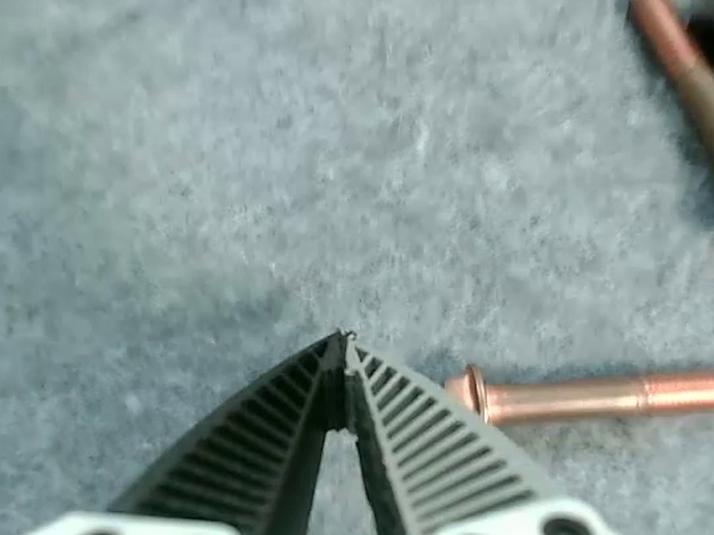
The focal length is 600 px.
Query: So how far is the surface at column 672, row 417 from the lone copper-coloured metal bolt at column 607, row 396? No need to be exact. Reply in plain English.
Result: Best guess: 2 cm.
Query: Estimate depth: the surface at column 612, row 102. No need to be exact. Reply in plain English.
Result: Its depth is about 16 cm.
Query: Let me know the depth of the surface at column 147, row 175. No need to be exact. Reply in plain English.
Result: It's 17 cm away.
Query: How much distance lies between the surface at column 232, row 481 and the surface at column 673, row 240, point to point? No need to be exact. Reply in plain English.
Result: Roughly 12 cm.
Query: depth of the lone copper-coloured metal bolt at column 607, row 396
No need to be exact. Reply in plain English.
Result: Estimated at 14 cm.
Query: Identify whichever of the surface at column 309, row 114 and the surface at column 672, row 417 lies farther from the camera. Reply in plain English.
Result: The surface at column 309, row 114 is the farther one.
